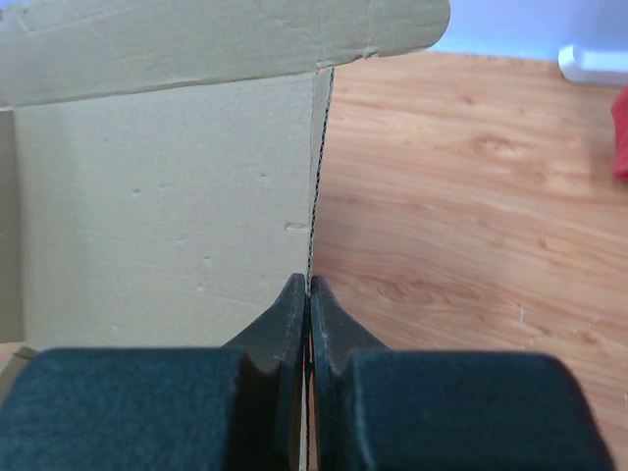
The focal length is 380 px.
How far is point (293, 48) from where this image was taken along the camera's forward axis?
163 millimetres

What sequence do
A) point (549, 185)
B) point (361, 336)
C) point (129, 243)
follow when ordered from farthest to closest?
point (549, 185) > point (129, 243) > point (361, 336)

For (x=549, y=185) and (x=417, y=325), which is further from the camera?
(x=549, y=185)

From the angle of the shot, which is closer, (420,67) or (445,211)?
(445,211)

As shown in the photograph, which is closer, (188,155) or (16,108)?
(188,155)

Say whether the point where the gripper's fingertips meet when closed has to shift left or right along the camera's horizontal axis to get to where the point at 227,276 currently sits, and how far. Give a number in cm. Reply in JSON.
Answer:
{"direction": "left", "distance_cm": 3.7}

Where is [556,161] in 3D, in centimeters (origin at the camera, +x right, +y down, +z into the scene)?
(24.1, -7.0, 37.1)

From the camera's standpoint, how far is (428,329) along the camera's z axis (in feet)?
1.007

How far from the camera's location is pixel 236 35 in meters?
0.172

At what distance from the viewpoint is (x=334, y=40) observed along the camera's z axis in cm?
15.5

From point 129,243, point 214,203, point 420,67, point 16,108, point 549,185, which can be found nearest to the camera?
point 214,203

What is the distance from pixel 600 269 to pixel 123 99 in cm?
37.0

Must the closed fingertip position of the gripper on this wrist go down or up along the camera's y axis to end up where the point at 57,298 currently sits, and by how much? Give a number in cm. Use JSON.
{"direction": "down", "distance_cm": 2.5}

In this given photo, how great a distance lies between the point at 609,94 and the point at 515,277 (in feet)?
0.830

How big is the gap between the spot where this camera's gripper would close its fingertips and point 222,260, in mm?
61

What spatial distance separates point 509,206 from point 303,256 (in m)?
0.259

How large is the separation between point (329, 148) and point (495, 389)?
0.418m

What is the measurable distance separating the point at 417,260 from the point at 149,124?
242mm

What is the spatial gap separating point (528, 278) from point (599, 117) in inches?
8.31

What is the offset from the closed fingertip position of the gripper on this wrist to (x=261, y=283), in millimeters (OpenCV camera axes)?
(-18, 5, 41)

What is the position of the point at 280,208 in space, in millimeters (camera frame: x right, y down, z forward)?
(-15, -12, 180)

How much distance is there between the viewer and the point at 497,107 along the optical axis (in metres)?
0.423

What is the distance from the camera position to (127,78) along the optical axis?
0.209 meters

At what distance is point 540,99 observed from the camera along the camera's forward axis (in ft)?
1.375

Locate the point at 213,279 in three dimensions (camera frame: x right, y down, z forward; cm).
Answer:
(-5.1, 2.4, 19.9)

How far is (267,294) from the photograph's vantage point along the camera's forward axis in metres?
0.189

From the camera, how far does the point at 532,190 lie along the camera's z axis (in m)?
0.359
